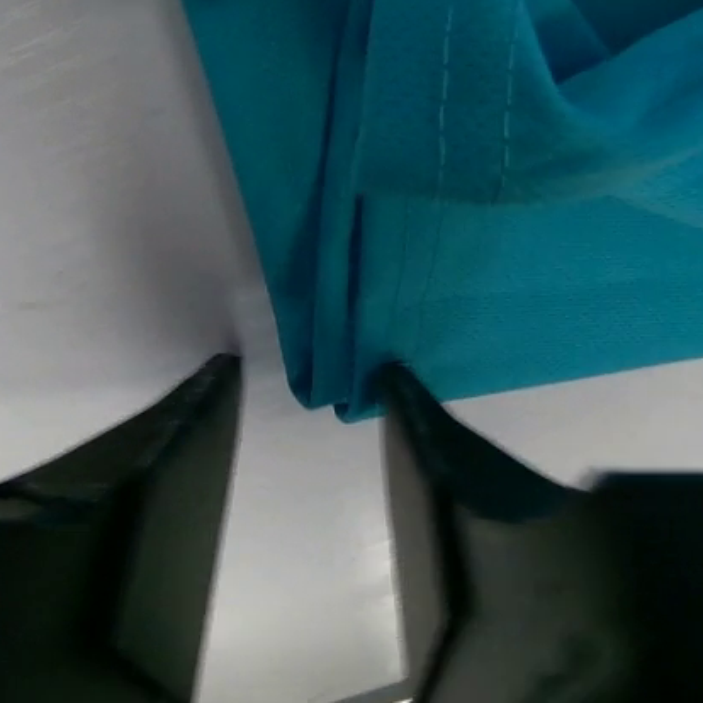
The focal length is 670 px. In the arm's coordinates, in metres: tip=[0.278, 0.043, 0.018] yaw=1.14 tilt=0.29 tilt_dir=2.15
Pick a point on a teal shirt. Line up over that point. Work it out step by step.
Teal shirt: pixel (471, 141)
Where the gripper would land: (307, 376)
Error right in the image ≈ 0.027 m
Error up in the image ≈ 0.058 m
Image right, in the arm's axes = (cos(yaw), sin(yaw)) = (cos(1.14), sin(1.14)) = (0.418, 0.909)
Image up, in the arm's axes = (-sin(yaw), cos(yaw)) = (-0.909, 0.418)
Move = error right × image right + error up × image up = 0.027 × (0.418, 0.909) + 0.058 × (-0.909, 0.418) = (-0.041, 0.049) m
Target = tip + move = (0.278, 0.043) + (-0.041, 0.049) = (0.237, 0.092) m
Distance to move = √((-0.041)² + 0.049²) = 0.064 m
Lined up before moving (within 0.02 m)? 0.064 ≥ 0.02, so no
